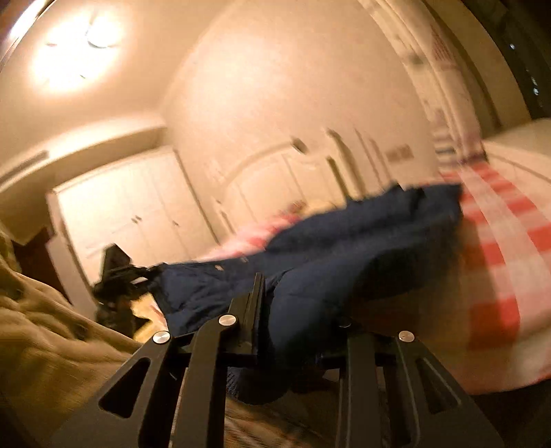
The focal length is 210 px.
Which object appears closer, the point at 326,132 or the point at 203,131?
the point at 326,132

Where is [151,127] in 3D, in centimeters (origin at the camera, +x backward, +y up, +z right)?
(-230.4, 136.9, -171.9)

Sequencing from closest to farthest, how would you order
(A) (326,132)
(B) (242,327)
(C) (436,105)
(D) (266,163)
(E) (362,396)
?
(E) (362,396)
(B) (242,327)
(C) (436,105)
(A) (326,132)
(D) (266,163)

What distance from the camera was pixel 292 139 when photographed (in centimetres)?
150.9

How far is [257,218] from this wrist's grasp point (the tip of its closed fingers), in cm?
192.2

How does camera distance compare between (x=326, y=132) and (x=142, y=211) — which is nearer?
(x=326, y=132)

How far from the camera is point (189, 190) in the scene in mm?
2580

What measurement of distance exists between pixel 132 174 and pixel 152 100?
1115 mm

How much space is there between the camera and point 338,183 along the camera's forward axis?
143.7cm

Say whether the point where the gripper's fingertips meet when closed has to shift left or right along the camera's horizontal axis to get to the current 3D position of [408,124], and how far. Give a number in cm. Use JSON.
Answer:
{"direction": "right", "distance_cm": 81.5}

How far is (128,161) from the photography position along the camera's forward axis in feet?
6.910

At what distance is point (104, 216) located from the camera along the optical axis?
5.961 feet

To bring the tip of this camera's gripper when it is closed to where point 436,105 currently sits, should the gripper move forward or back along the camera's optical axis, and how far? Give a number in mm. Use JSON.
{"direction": "forward", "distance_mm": 518}

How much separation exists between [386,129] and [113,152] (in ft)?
10.307

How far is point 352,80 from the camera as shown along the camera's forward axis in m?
1.073

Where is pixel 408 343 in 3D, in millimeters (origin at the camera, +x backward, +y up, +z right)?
(-61, -45, 51)

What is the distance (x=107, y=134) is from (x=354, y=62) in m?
2.809

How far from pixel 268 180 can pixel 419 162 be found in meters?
1.198

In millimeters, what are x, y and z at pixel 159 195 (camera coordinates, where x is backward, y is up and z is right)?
(-2307, 397, -1429)

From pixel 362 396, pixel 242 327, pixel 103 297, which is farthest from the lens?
pixel 103 297

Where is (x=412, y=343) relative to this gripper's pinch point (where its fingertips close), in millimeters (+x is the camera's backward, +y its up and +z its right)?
(69, -8, 51)

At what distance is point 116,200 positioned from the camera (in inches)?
76.33

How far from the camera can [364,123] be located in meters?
1.177

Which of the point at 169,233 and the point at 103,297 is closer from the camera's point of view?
the point at 103,297

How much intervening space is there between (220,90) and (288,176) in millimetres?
1131

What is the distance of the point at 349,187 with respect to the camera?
1.383 meters

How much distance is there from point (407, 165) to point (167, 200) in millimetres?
2501
